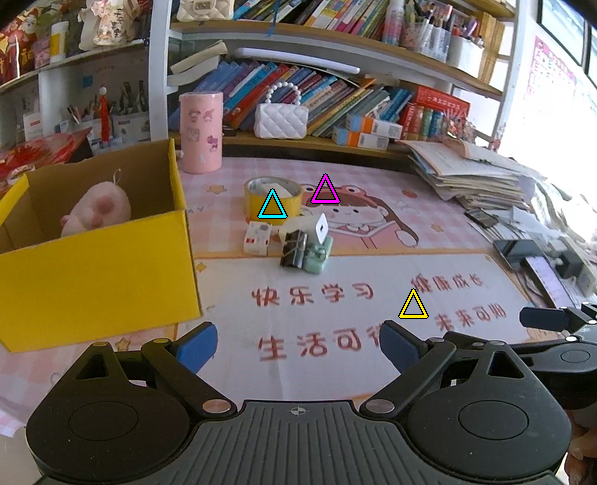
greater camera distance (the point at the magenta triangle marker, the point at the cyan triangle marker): the point at the magenta triangle marker
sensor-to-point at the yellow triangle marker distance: 12 inches
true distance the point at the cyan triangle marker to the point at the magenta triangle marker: 7 inches
